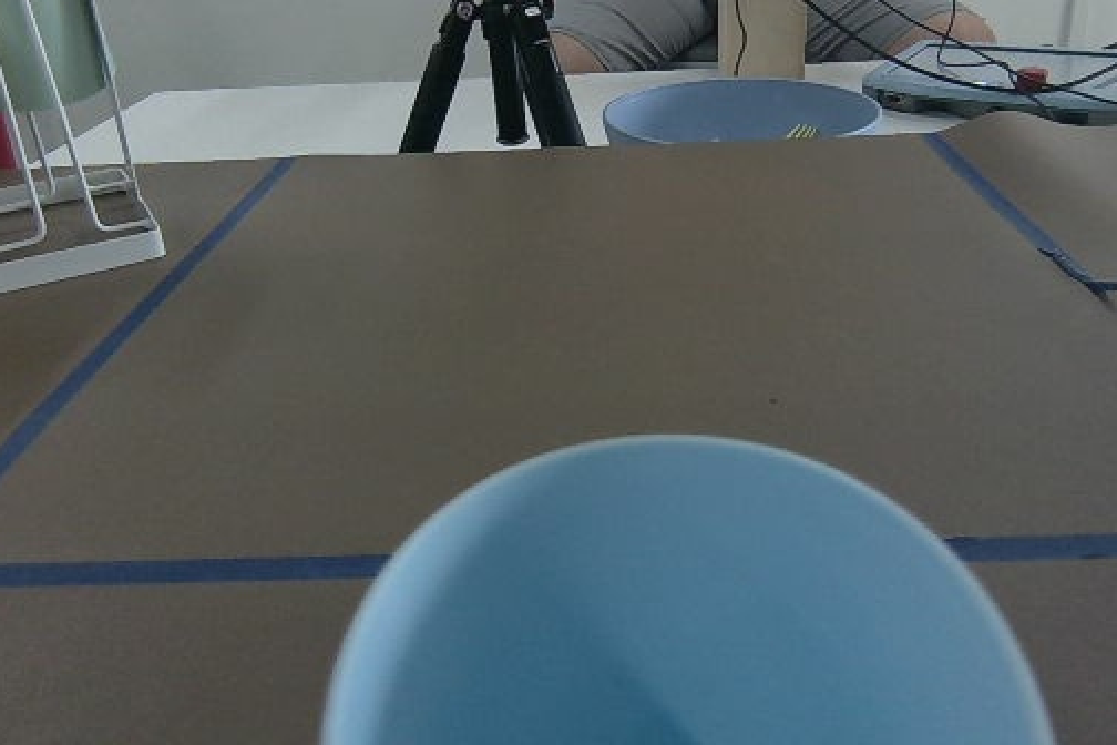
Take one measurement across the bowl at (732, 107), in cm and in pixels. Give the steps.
True span ≈ 19.8 cm
Edge pixels: (603, 114), (878, 105)
Span in pixels = √((878 - 603)² + (114 - 105)²) = 275 px
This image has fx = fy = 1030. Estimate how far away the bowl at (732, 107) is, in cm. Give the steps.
Distance from the camera = focal length × true span / span in pixels = 1030 × 19.8 / 275 = 74.2 cm
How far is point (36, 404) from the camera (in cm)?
38.0
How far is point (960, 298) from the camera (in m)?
0.426
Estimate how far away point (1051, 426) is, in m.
0.337
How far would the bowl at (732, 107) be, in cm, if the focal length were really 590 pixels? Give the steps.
Distance from the camera = focal length × true span / span in pixels = 590 × 19.8 / 275 = 42.5 cm
